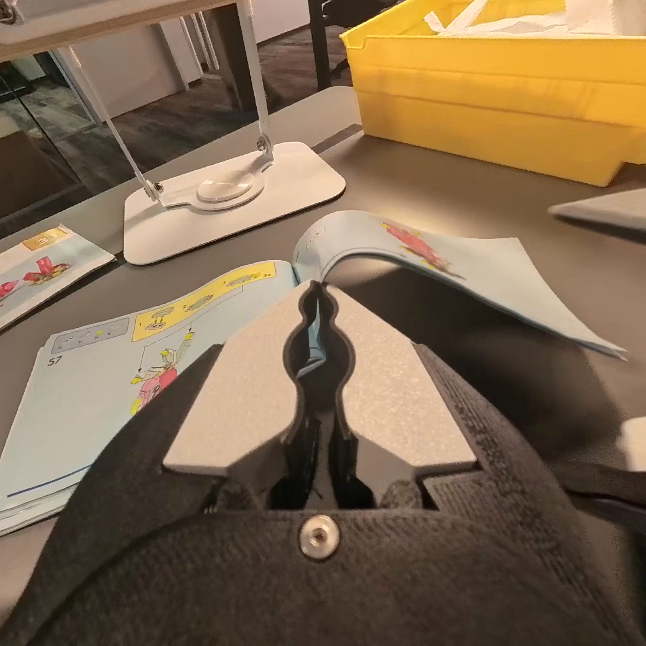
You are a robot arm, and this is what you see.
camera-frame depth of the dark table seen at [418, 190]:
12 inches
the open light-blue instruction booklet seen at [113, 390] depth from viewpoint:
8 inches
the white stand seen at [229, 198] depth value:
13 inches
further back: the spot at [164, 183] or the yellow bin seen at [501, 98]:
the spot at [164, 183]
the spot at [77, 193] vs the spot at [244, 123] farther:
the spot at [244, 123]
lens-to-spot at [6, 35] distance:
7 inches
